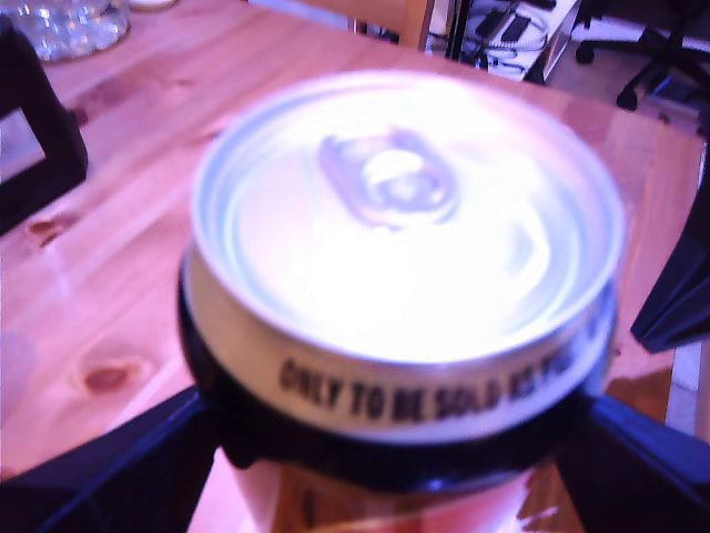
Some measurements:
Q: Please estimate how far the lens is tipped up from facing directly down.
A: about 42 degrees
